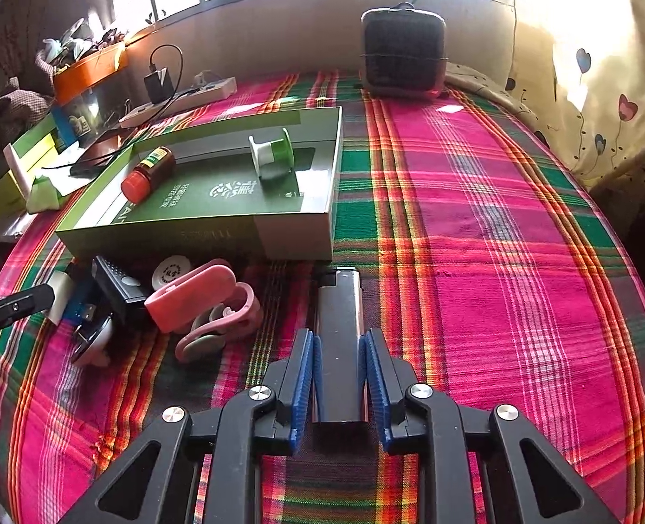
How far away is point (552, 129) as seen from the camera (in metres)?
0.341

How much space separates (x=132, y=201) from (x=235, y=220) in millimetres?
157

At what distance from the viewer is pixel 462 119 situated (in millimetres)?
287

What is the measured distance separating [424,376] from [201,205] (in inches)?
7.63

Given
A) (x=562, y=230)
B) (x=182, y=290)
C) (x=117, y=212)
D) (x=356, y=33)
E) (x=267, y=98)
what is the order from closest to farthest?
(x=182, y=290)
(x=562, y=230)
(x=117, y=212)
(x=267, y=98)
(x=356, y=33)

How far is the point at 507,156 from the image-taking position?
226 mm

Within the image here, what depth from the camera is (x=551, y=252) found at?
0.146 metres

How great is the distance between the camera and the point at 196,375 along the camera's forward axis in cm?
12.3

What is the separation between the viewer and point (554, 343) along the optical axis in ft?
0.359

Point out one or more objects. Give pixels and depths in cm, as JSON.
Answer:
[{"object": "green box", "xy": [291, 237], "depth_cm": 14.9}, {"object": "long metal lighter", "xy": [338, 326], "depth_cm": 12.6}, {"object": "green-and-white spool", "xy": [271, 156], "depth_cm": 21.1}, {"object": "plaid cloth", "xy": [499, 232], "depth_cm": 16.2}, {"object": "red-capped bottle", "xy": [148, 172], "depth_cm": 21.5}, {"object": "pink earbud case", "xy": [189, 298], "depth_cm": 12.2}]

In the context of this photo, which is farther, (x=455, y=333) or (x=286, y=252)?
(x=286, y=252)

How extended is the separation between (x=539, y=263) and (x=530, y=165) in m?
0.135

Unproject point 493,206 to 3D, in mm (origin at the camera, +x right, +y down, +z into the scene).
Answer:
(123, -41, 179)

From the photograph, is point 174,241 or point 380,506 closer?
point 380,506

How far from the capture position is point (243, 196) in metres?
0.208

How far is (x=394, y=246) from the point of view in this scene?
0.535ft

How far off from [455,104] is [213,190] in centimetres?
33.8

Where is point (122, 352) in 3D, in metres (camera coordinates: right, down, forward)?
(-0.119, 0.053, 0.133)
